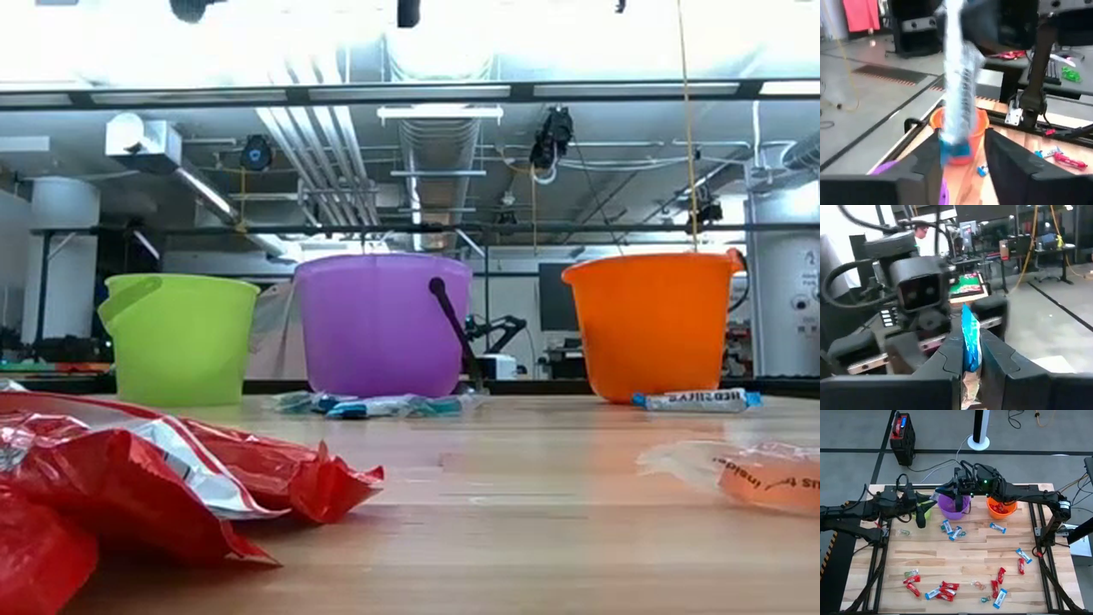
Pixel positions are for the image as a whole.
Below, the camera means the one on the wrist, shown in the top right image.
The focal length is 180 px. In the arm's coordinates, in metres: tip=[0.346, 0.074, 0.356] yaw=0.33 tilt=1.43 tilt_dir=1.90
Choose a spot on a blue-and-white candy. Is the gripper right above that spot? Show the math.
Blue-and-white candy: pixel (958, 85)
Where the gripper would land: (965, 136)
Offset right in the image ≈ -0.005 m
Offset up in the image ≈ 0.003 m
Image right, in the arm's axes = (cos(yaw), sin(yaw)) = (cos(0.33), sin(0.33)) = (0.946, 0.324)
Image up, in the arm's axes = (-sin(yaw), cos(yaw)) = (-0.324, 0.946)
Move = offset right × image right + offset up × image up = -0.005 × (0.946, 0.324) + 0.003 × (-0.324, 0.946) = (-0.006, 0.001) m
New position = tip + move = (0.346, 0.074) + (-0.006, 0.001) = (0.340, 0.075) m
Distance to move = √((-0.006)² + 0.001²) = 0.006 m
Lined up (within 0.02 m)? 0.006 < 0.02, so yes
